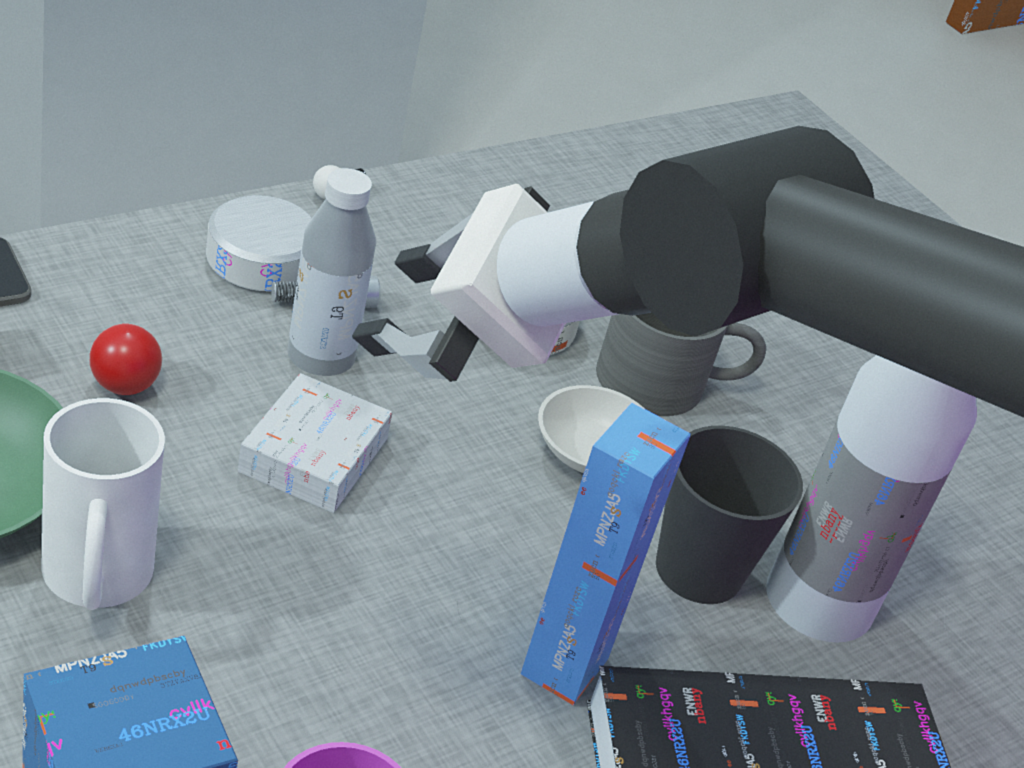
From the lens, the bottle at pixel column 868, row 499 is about 100.6 cm away.
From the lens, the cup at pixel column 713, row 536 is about 103.8 cm away.
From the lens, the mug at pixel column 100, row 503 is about 92.3 cm away.
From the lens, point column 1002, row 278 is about 50.6 cm away.
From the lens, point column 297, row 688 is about 97.1 cm away.
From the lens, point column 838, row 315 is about 55.7 cm away.
